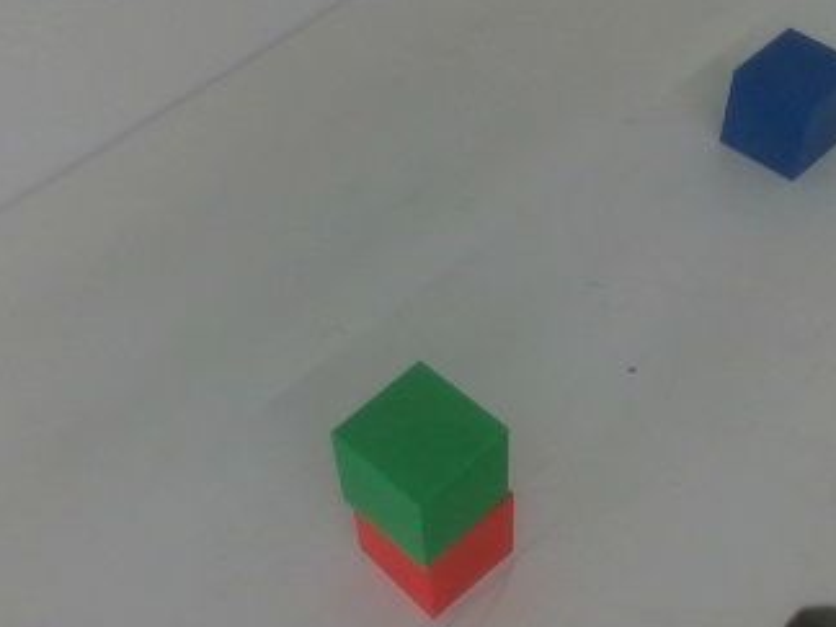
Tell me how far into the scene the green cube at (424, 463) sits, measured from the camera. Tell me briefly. 45.0 cm, roughly.
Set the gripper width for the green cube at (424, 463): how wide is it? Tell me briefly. Roughly 6.9 cm.
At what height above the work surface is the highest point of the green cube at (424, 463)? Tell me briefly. Its top is 10.5 cm up.
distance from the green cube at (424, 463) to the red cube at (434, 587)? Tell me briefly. Best guess: 7.4 cm.
